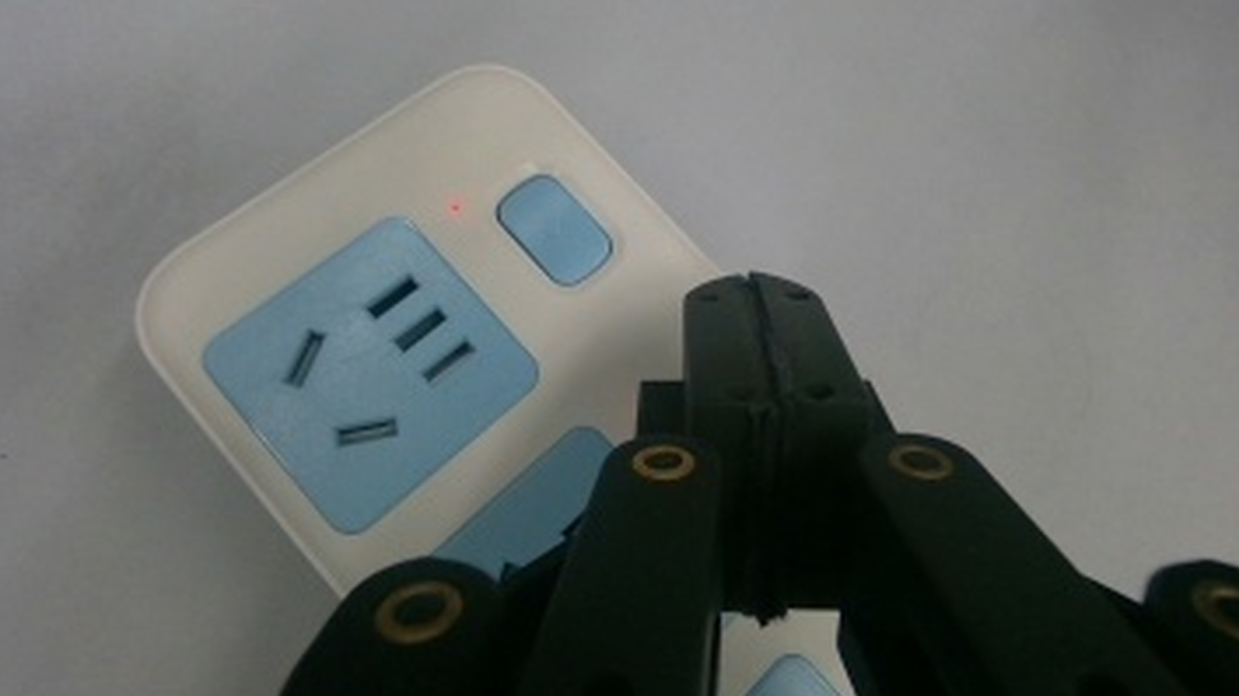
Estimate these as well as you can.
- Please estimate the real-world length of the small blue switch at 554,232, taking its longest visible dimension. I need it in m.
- Approx. 0.018 m
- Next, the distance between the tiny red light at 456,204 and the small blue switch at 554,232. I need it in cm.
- Approx. 1.6 cm
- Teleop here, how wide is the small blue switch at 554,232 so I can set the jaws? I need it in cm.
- Approx. 1.2 cm
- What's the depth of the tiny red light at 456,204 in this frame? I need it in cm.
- Approx. 11.8 cm
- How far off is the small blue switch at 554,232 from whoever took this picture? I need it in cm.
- Approx. 11.9 cm
